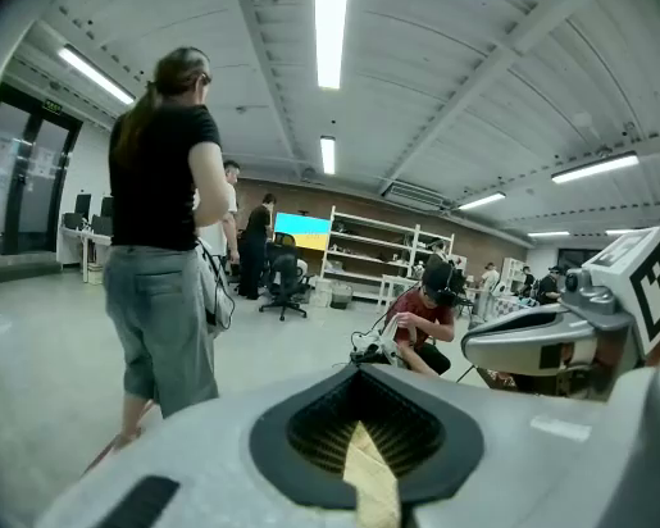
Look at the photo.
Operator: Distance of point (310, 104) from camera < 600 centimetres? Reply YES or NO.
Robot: YES
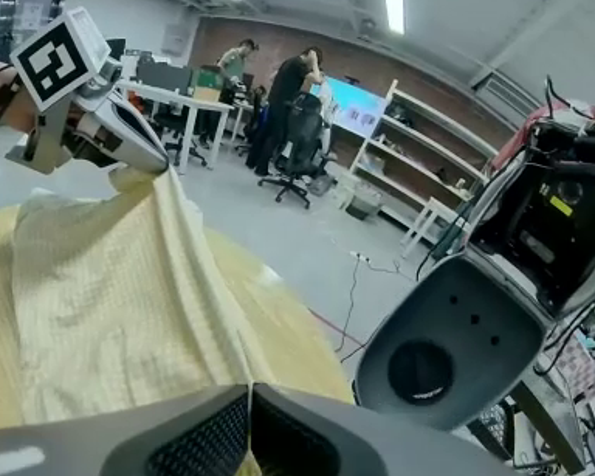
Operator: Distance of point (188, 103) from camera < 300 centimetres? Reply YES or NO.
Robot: YES
